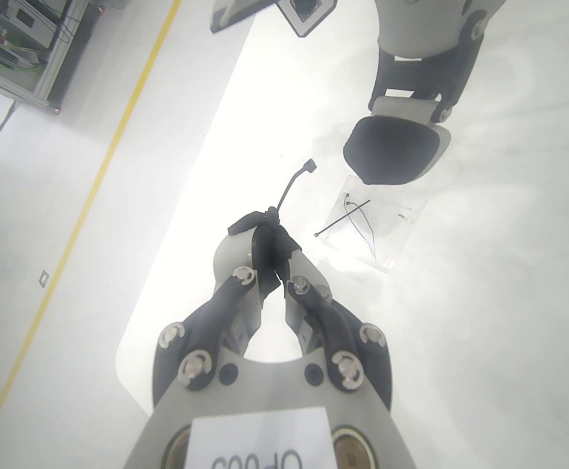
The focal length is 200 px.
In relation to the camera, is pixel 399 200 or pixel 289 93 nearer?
pixel 399 200

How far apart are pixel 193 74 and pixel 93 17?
180.1cm

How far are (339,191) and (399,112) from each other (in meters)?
0.18

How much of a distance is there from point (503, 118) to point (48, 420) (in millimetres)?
2815

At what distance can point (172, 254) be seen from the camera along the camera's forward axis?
1.316ft

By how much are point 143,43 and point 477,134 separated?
2632mm

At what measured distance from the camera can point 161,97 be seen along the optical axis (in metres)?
1.55

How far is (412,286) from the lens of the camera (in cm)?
25.7

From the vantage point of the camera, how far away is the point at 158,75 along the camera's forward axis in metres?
1.59

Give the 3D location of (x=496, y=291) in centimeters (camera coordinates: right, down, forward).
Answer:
(23.2, 6.2, 23.3)

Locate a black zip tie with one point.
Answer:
(290, 183)

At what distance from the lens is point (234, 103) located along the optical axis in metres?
0.40

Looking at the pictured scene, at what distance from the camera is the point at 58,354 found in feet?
4.90

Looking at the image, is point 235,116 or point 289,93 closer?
point 289,93

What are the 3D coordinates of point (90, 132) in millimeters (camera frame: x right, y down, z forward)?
(-1854, -973, 1792)

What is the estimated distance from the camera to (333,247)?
0.967 feet

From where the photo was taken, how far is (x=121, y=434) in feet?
3.93

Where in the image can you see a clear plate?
(401, 230)

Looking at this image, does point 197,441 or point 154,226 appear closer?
point 197,441
